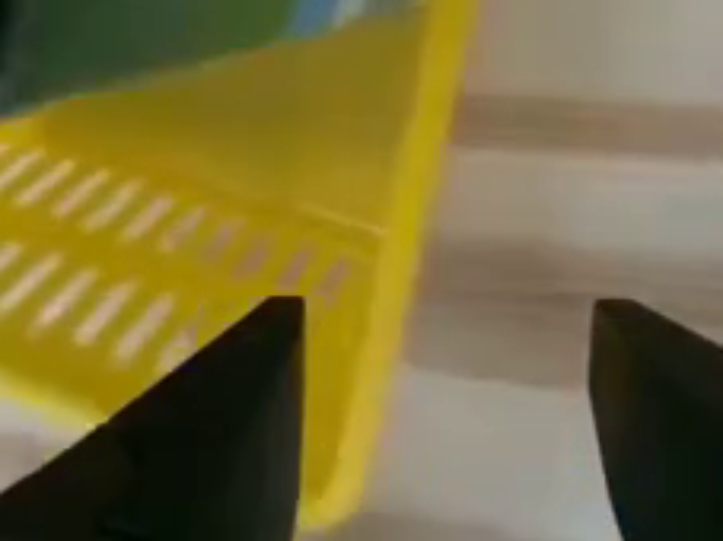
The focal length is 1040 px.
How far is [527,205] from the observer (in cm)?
17.6

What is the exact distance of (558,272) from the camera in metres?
0.18

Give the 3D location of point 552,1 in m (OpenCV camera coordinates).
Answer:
(0.030, -0.043, 0.160)

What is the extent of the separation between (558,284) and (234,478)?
0.12 metres

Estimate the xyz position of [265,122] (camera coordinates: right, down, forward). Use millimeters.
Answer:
(-17, -26, 179)

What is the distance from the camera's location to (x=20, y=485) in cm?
6.9

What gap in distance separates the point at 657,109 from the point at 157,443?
11.4cm

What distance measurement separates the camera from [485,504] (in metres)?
0.20

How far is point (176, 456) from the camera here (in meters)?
0.07

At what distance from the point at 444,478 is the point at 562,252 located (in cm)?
5.4

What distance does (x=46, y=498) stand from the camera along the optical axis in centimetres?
6.6

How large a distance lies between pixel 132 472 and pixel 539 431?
134 mm

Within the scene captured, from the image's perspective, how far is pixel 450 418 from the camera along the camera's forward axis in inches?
7.84

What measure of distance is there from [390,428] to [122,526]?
14.3cm

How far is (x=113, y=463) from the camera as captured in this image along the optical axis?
7.1 centimetres

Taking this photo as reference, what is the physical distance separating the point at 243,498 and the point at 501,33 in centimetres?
10.8

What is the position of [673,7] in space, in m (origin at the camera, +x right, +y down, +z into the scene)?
(0.048, -0.040, 0.155)

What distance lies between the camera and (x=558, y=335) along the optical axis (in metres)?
0.18
